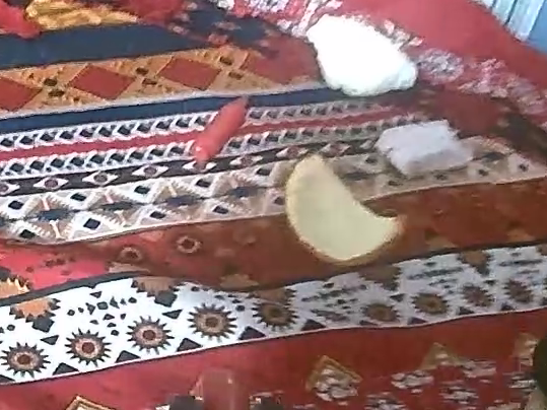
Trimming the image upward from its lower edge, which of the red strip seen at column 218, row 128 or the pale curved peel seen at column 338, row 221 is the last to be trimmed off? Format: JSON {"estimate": "the red strip"}
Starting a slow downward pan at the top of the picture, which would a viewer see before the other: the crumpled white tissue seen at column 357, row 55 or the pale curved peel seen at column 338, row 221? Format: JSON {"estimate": "the crumpled white tissue"}
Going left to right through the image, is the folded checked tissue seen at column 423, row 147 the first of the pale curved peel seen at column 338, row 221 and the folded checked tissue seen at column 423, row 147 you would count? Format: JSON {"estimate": "no"}
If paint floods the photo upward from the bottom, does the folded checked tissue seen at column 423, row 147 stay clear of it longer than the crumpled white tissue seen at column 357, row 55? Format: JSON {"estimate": "no"}
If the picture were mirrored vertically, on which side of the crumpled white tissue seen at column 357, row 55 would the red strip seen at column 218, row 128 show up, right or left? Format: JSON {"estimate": "left"}
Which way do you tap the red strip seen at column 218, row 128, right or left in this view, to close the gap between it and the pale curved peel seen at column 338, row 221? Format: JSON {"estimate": "right"}
